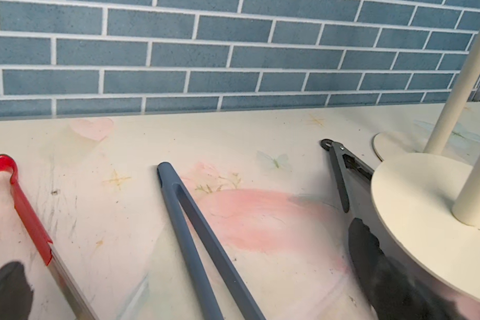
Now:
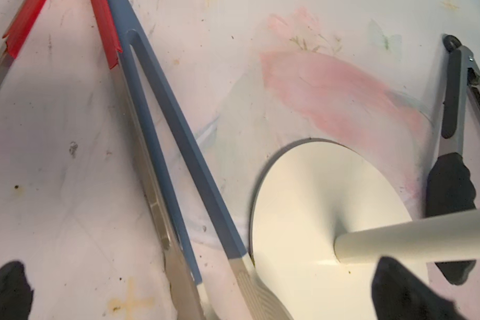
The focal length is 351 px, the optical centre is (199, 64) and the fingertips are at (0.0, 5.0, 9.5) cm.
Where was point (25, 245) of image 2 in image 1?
out of view
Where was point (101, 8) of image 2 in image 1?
[31, 219]
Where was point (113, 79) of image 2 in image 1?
[48, 272]
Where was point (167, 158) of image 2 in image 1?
out of view
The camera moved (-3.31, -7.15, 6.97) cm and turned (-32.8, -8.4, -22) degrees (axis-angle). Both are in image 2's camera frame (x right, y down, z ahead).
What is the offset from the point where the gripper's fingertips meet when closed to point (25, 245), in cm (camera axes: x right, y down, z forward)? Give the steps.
In image 1: out of view, so can't triangulate
Depth ≈ 18.1 cm
Right of the camera ≈ -9.0 cm
Down from the camera ≈ 8.7 cm
Offset = (right, down, depth) - fingertips = (-9.0, 8.7, 18.1) - (0.0, 5.0, 9.5) = (-9.0, 3.7, 8.6) cm
Between the fingers? no
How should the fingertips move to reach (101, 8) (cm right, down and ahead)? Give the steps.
In image 1: (31, 219)
Lens distortion: small, but non-square pixels can throw off triangulation
Depth ≈ 25.1 cm
Right of the camera ≈ -7.0 cm
Down from the camera ≈ -3.8 cm
Offset = (right, down, depth) - fingertips = (-7.0, -3.8, 25.1) - (0.0, 5.0, 9.5) = (-7.0, -8.8, 15.6) cm
Between the fingers? no
